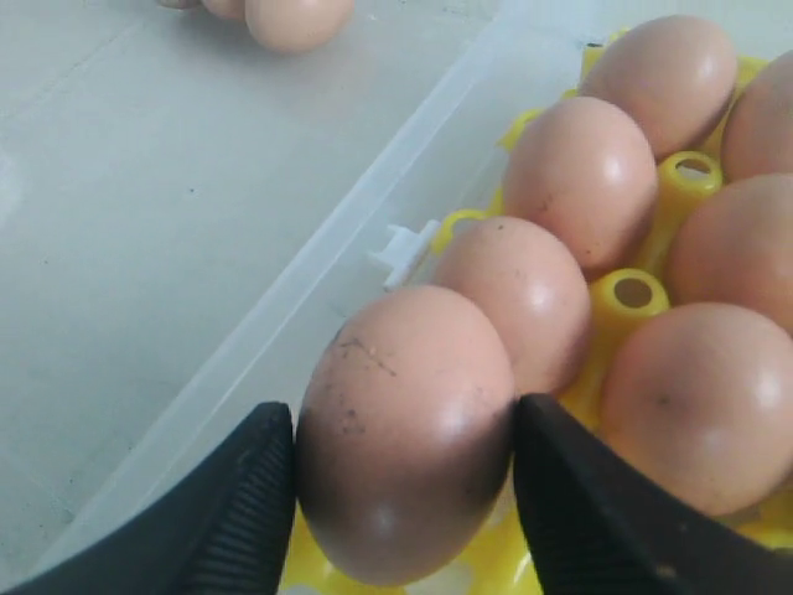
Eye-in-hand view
To bring the jaws onto the egg located at (405, 427) vertically in the wrist view, the gripper should travel 0.6 inches up.
